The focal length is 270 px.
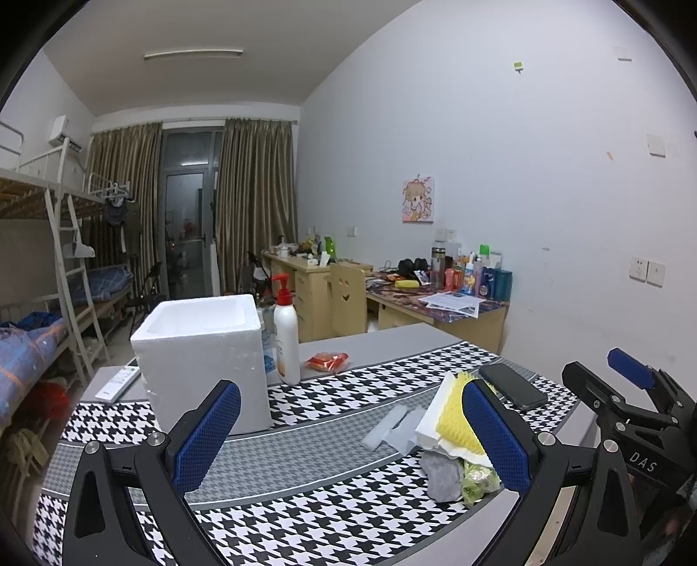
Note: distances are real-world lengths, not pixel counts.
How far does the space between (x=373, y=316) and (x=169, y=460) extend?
4.203ft

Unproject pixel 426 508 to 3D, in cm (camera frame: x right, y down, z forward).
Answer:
(8.3, 22.4, 22.1)

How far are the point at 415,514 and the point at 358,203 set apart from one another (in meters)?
2.37

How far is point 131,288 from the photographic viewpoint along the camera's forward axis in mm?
2726

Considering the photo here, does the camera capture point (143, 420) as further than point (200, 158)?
No

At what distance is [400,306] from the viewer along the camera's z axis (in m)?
1.04

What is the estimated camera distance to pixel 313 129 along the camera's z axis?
3035mm

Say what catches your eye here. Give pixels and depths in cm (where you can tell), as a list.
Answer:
- pump bottle (285, 333): 44.4 cm
- black phone (512, 385): 43.4 cm
- remote (119, 383)
- white foam box (203, 362): 28.2 cm
- houndstooth cloth (327, 514): 21.8 cm
- red packet (328, 360): 52.6 cm

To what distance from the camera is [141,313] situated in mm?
2607

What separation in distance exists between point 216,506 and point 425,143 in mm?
1932

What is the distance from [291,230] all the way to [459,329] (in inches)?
132.41

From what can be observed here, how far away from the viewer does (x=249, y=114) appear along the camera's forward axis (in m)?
3.07

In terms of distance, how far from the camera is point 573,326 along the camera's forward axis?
2.877 feet

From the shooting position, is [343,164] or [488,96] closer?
[488,96]

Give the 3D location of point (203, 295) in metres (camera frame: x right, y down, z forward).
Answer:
(-2.204, -0.112, 3.587)

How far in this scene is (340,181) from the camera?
8.380 ft

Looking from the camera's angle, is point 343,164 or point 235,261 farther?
point 235,261

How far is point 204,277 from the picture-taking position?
3.54m
